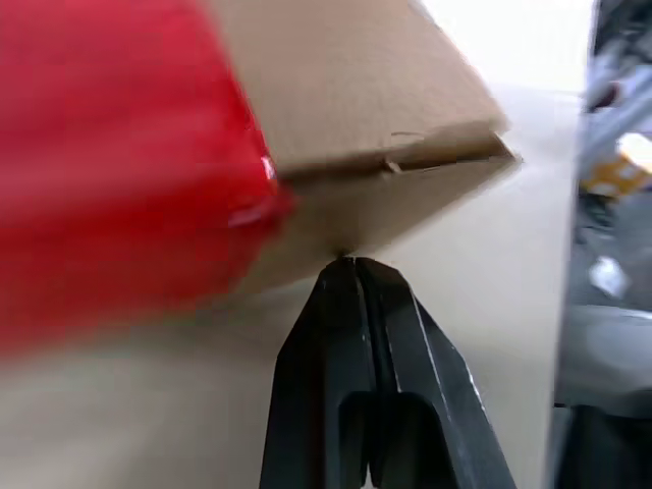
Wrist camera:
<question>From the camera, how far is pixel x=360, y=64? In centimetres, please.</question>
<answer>It's 7.4cm away.</answer>
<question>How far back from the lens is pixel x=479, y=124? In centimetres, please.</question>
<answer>I'd estimate 7.2cm.</answer>
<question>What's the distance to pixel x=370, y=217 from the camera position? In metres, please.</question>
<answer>Maybe 0.083m.</answer>
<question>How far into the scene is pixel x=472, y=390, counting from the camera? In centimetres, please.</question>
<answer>About 6.0cm from the camera.</answer>
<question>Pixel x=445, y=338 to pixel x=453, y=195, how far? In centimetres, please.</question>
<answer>It's about 3.6cm.</answer>
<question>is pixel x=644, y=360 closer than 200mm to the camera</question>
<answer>no</answer>
